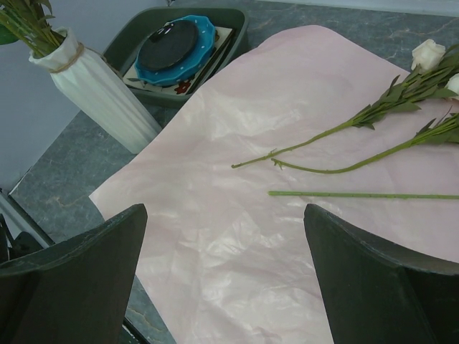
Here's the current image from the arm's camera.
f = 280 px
Query: Which is nearer the fingertip pads, the paper seen at (226, 275) or the stem seen at (405, 196)?
Result: The paper.
